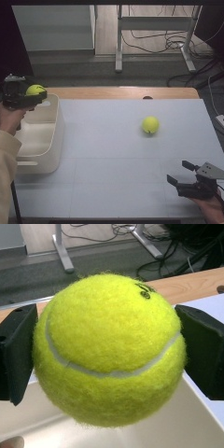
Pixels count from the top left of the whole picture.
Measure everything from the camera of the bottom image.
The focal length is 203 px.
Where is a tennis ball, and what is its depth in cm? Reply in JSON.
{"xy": [109, 350], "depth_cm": 5.9}
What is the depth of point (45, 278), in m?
1.470
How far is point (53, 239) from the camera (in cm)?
176.5
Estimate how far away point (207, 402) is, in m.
0.287
